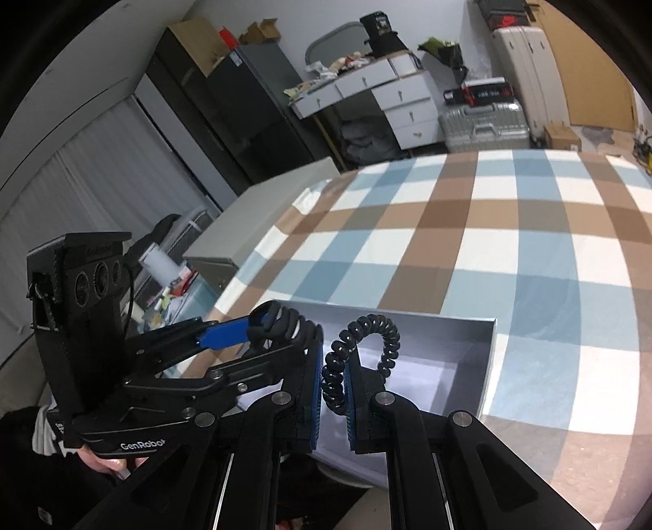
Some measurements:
Which one is closer up, the spot at pixel (457, 175) or the spot at pixel (488, 419)? Tell me briefly.
Answer:
Going with the spot at pixel (488, 419).
How far away does the spot at pixel (388, 216) sit from the point where this was shot in cm? Tell me briefly.
Answer:
I'd estimate 34.6 cm.
I'd like the distance from the camera to the spot at pixel (166, 274). Report lengths in cm. Tell me briefly.
Answer:
Close to 102.9 cm.
Relative to the spot at pixel (418, 238), how far back does the spot at pixel (301, 114) sit in cm? Tell me briefly.
Answer:
The gap is 126.4 cm.
Measure how far the spot at pixel (166, 274) and the spot at pixel (301, 114) are from each other. Report lengths in cm. Tell me briefly.
Answer:
143.4 cm or so.
From where this photo was taken, how far away is the spot at pixel (346, 71) in cm? Tell me briefly.
Answer:
It's 120.3 cm away.
need distance the spot at pixel (346, 71) to the spot at pixel (457, 175)
Report lengths in cm. Tell me briefly.
Answer:
Looks like 149.0 cm.
